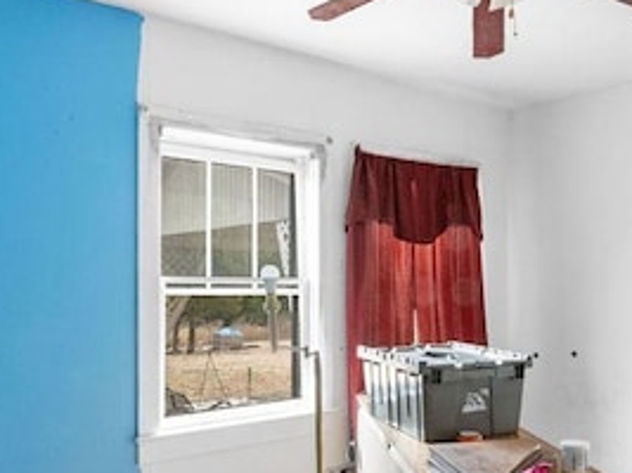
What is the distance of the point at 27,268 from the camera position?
9.92ft

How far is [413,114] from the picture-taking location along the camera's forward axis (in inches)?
168

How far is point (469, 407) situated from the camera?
2084 millimetres

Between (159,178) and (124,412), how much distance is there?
1.08 metres

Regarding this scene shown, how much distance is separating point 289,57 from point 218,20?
0.51 metres

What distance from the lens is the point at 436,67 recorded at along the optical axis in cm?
394

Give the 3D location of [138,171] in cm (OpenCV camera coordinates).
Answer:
(-76, -28, 331)

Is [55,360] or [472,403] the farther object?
[55,360]

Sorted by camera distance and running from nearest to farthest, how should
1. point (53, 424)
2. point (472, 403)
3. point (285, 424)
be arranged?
point (472, 403), point (53, 424), point (285, 424)

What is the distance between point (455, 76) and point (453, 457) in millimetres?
2876

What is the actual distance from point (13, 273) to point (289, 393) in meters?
1.54

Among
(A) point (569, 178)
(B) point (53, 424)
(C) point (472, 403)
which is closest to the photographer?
(C) point (472, 403)

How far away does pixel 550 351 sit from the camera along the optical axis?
4370 mm

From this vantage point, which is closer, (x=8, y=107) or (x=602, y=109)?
(x=8, y=107)

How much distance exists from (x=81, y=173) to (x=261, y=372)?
136 centimetres

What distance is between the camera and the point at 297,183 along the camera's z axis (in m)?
3.95

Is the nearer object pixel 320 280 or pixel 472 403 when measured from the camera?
pixel 472 403

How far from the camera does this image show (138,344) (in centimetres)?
325

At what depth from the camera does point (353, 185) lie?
3.92 meters

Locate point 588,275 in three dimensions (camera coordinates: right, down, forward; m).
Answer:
(1.74, 0.25, 4.13)

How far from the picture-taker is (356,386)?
383 centimetres

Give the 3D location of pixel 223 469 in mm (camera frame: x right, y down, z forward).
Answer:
(-428, 1146, 3407)

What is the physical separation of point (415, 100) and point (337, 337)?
5.12 ft
